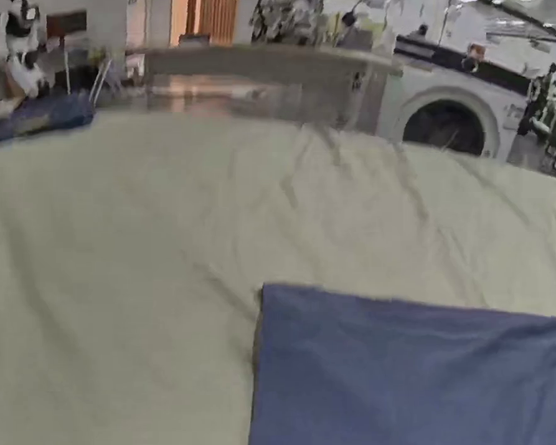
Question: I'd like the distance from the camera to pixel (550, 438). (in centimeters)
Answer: Depth: 17.6 centimeters.

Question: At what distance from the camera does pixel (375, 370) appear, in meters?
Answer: It's roughly 0.229 meters from the lens.

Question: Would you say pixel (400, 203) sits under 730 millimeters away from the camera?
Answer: yes

